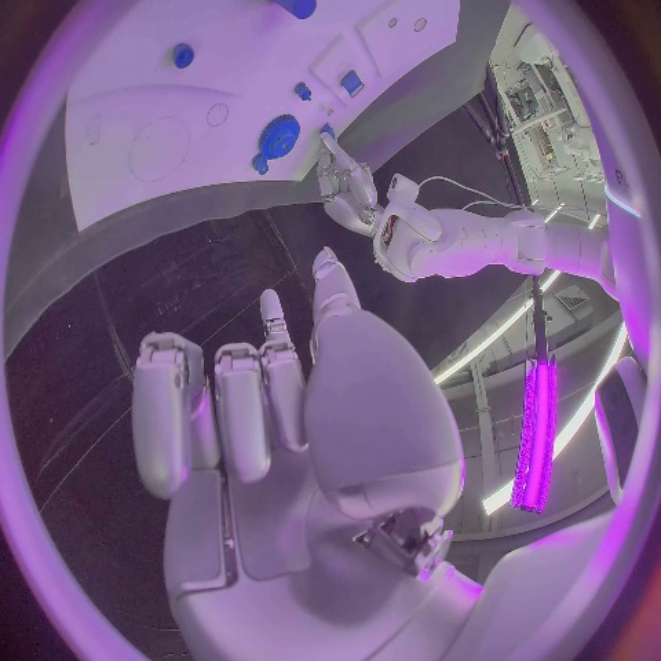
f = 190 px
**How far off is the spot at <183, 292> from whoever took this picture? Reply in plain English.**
Relative to the camera, the spot at <183, 292> sits at a depth of 60.2 centimeters.

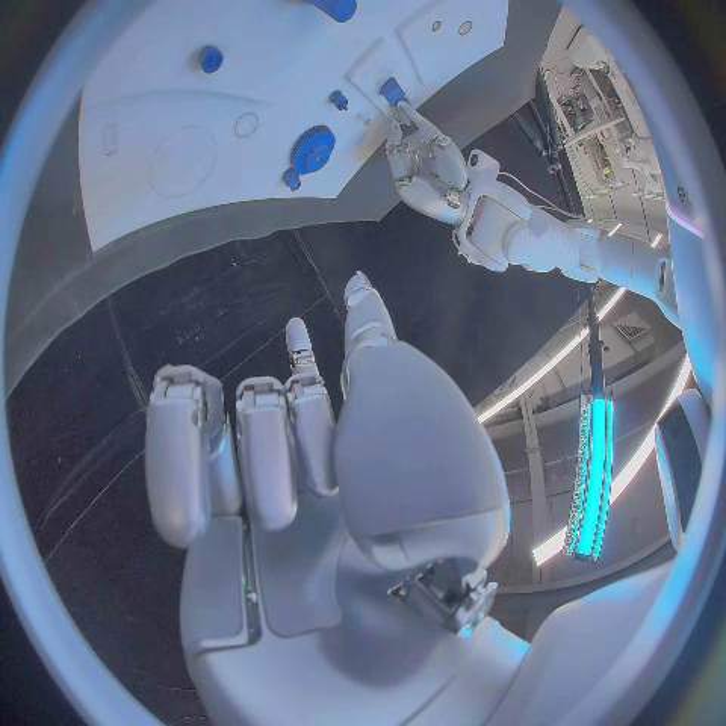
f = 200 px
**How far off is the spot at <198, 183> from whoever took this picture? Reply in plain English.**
Relative to the camera, the spot at <198, 183> sits at a depth of 13.9 centimeters.

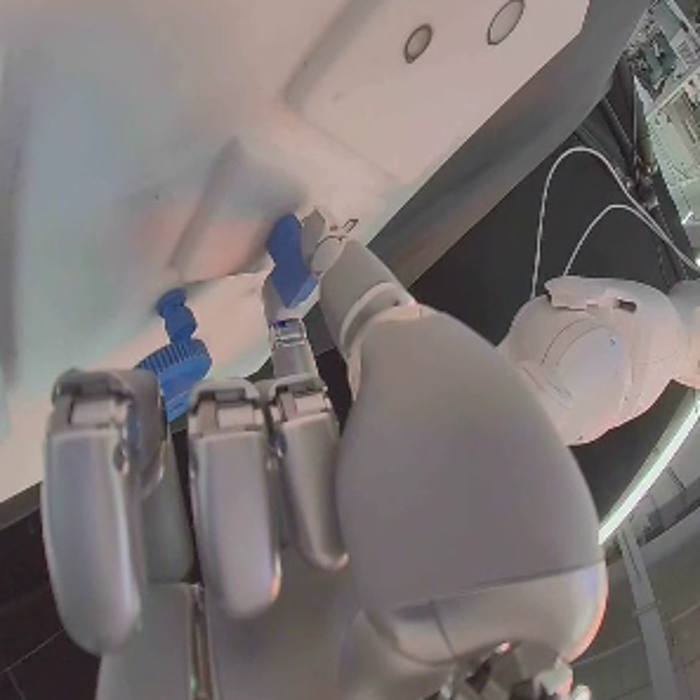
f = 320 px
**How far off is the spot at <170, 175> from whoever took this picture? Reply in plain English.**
Relative to the camera, the spot at <170, 175> sits at a depth of 8.2 centimeters.

